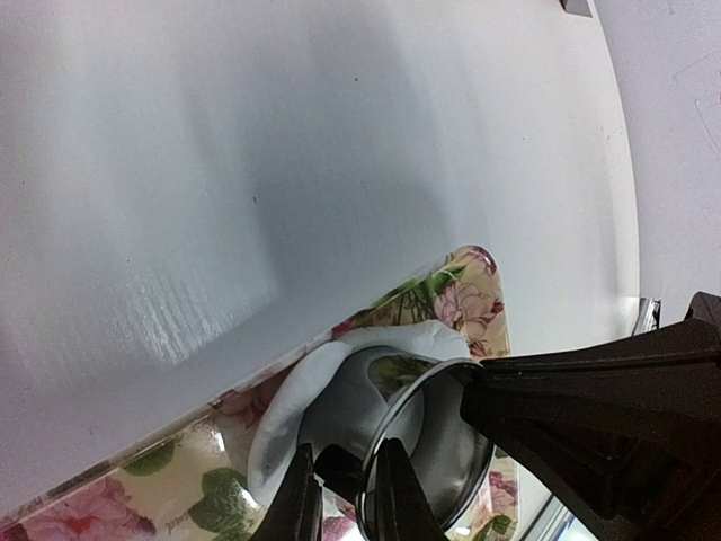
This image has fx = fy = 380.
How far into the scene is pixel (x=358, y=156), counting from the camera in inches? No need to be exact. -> Roughly 5 inches.
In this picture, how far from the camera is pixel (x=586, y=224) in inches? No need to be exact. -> Depth: 10 inches.
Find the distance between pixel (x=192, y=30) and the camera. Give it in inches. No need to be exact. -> I'd say 3 inches.
